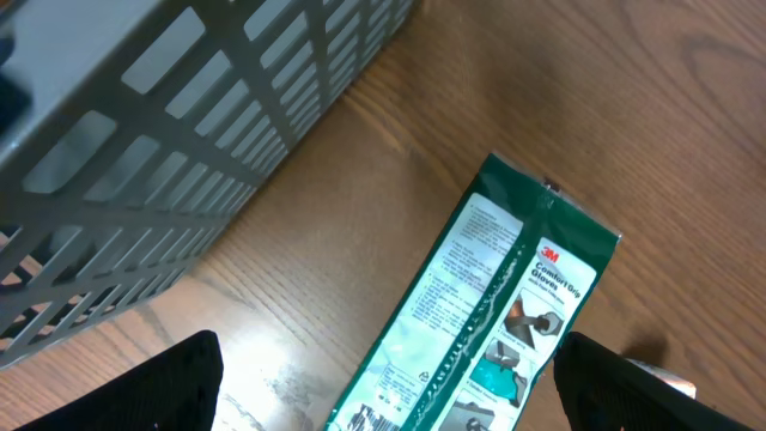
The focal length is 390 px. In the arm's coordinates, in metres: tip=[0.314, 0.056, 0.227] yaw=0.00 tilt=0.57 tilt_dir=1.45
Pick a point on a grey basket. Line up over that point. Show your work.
Grey basket: at (139, 156)
Spot straight below the gripper: (361, 287)
Gap right in the image ~ -0.078 m
Gap up in the image ~ 0.056 m
Image right, in the arm's axes = (cos(yaw), sin(yaw)) = (cos(0.00), sin(0.00)) = (1.000, 0.000)
Image up, in the arm's axes = (-sin(yaw), cos(yaw)) = (0.000, 1.000)
Move = gap right * image right + gap up * image up = -0.078 * (1.000, 0.000) + 0.056 * (0.000, 1.000) = (-0.078, 0.056) m
Goal = tip + move = (0.314, 0.056) + (-0.078, 0.056) = (0.236, 0.112) m
Length of the move = sqrt((-0.078)**2 + 0.056**2) = 0.096 m
Already lined up (within 0.02 m)? 0.096 >= 0.02, so no
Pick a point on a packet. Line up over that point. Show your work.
Packet: at (520, 255)
Spot straight below the gripper: (361, 287)
Gap right in the image ~ 0.134 m
Gap up in the image ~ 0.028 m
Image right, in the arm's axes = (cos(yaw), sin(yaw)) = (cos(0.00), sin(0.00)) = (1.000, 0.000)
Image up, in the arm's axes = (-sin(yaw), cos(yaw)) = (0.000, 1.000)
Move = gap right * image right + gap up * image up = 0.134 * (1.000, 0.000) + 0.028 * (0.000, 1.000) = (0.134, 0.028) m
Goal = tip + move = (0.314, 0.056) + (0.134, 0.028) = (0.448, 0.084) m
Length of the move = sqrt(0.134**2 + 0.028**2) = 0.137 m
Already lined up (within 0.02 m)? 0.137 >= 0.02, so no
